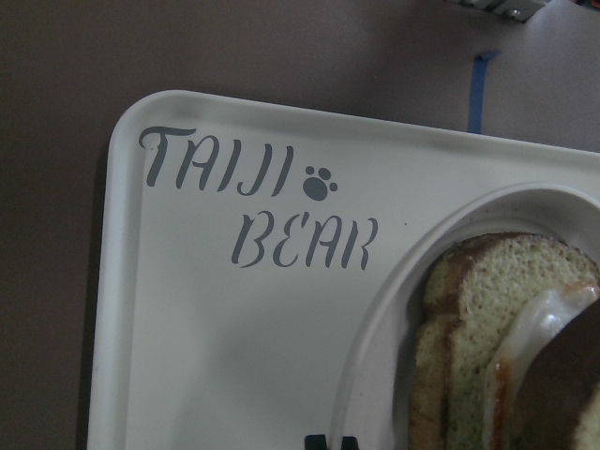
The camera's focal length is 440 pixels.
Let me know how far beyond the surface at (570, 396) the surface at (439, 346) sits along the viewing direction. Use cm.

Approx. 3.5 cm

From where the camera stands, is the surface at (314, 278) or the surface at (413, 399) closer?

The surface at (413, 399)

Range to the surface at (412, 333), in cm?

Approx. 17.6 cm

Let me know whether the surface at (415, 238) is farther from the camera than 40 cm.

No

What is the depth value of the surface at (427, 156), in cm?

Approx. 24.5 cm

How long would a straight line from the surface at (412, 333) to the surface at (439, 346) be, in cm?

Approx. 1.8 cm

